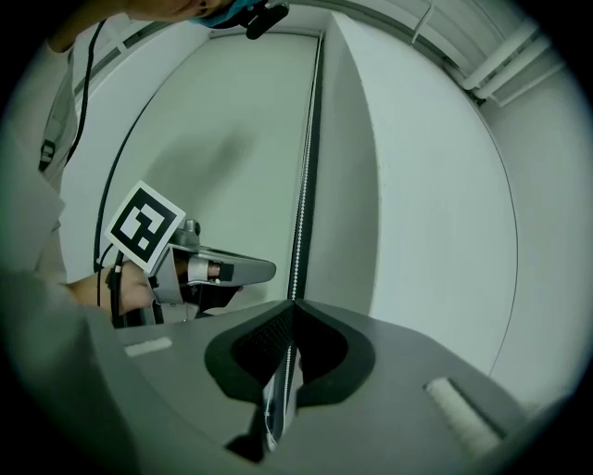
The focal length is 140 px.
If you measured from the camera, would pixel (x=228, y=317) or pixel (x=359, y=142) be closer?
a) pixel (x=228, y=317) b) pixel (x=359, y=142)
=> a
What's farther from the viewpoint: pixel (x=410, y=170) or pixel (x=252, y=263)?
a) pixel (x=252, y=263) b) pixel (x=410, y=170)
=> a
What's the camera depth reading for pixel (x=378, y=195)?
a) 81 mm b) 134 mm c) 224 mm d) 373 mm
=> a
